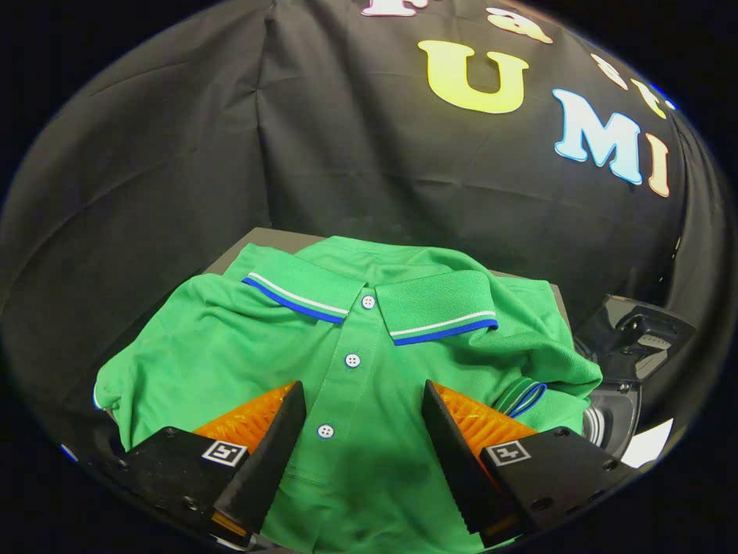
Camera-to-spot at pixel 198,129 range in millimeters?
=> 420
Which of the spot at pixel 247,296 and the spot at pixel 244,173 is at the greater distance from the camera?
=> spot at pixel 244,173
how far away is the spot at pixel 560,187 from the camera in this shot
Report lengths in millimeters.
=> 594
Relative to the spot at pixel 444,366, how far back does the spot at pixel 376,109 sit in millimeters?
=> 415
